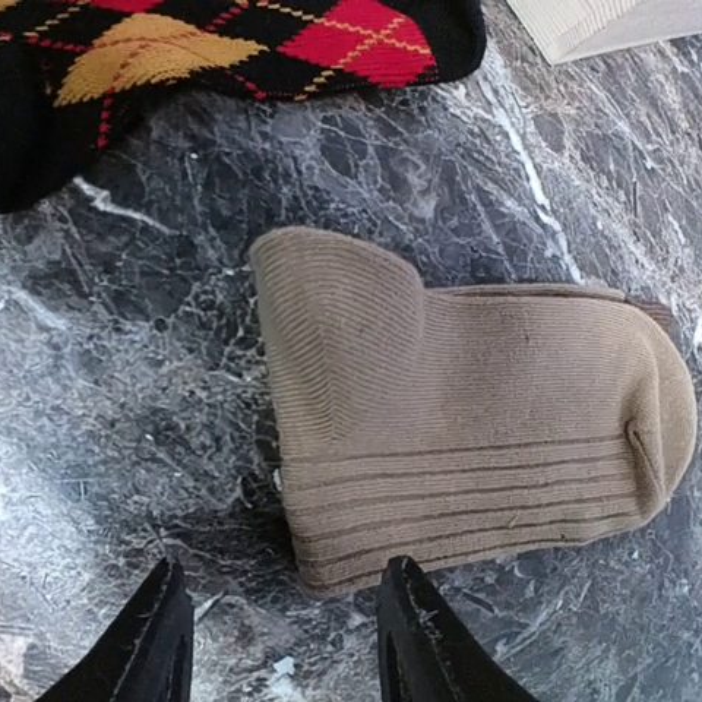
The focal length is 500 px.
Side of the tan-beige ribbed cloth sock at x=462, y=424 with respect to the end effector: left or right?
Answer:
right
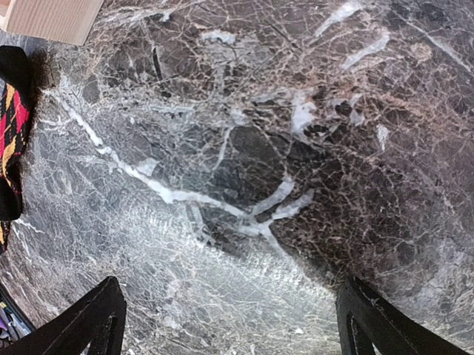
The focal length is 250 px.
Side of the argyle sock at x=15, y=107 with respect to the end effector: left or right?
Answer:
left
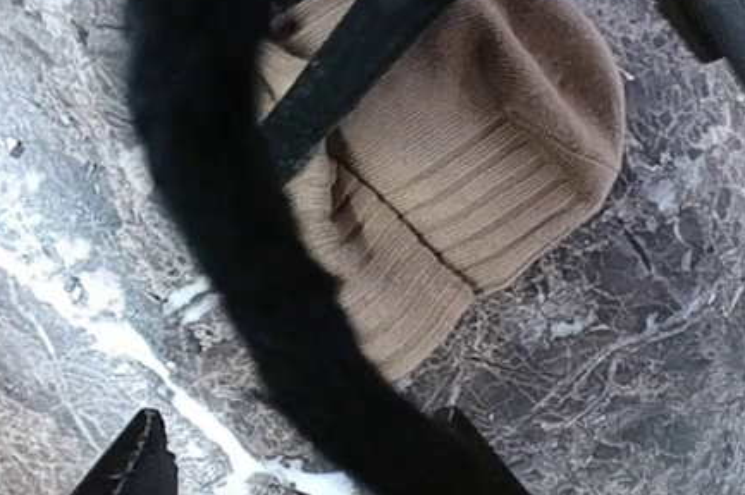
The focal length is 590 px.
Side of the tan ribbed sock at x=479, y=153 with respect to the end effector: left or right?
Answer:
right
